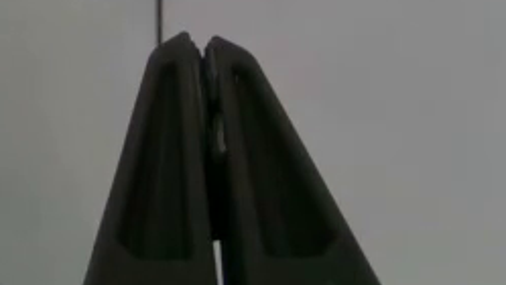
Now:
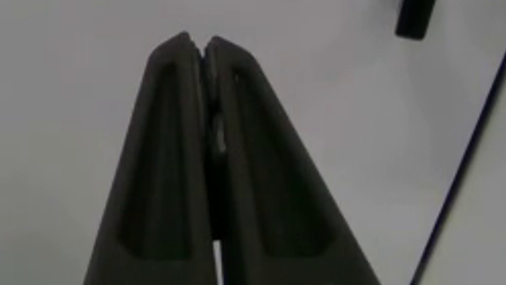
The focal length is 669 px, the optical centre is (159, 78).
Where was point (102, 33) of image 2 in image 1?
out of view
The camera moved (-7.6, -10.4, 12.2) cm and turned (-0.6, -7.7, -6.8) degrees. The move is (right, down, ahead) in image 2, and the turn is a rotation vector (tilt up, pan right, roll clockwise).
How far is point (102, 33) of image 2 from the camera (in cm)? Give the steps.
Same point in image 1: out of view, so can't triangulate
Depth by eye ≈ 33.6 cm
